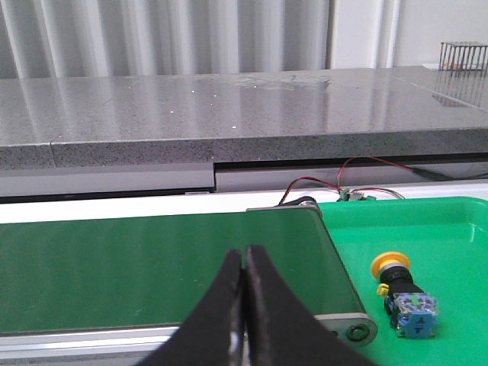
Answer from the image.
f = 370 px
1. The long green conveyor belt at (153, 267), left or right of the fingertips, and how much? Use a full sentence.
The lateral move that lines the hand up with the long green conveyor belt at (153, 267) is 6.3 cm to the left.
2. Relative to the TCP, is the small orange-capped push-button at (404, 293) off to the right? (yes/no)
Yes.
3. Checking alignment with the green plastic tray at (457, 229): does the arm go left or right? Use a full sentence.
Aligning the TCP with the green plastic tray at (457, 229) requires a shift to the right.
4. Report the depth value at the green plastic tray at (457, 229). Use a full sentence.
The photo places the green plastic tray at (457, 229) at a depth of 38.0 cm.
5. Along the gripper's forward direction, how far do the fingertips have left to the long green conveyor belt at (153, 267)? Use a full sentence.
Along the gripper's pointing direction, the long green conveyor belt at (153, 267) lies ahead of the fingertips by 11.9 cm.
